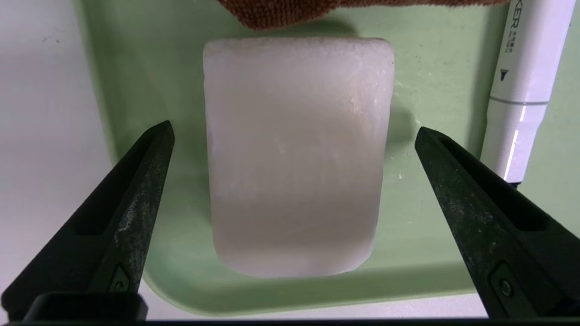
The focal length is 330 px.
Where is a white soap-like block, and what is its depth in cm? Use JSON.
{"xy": [297, 90], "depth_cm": 9.5}
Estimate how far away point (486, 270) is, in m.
0.084
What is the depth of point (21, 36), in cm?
10.9
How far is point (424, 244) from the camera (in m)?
0.150
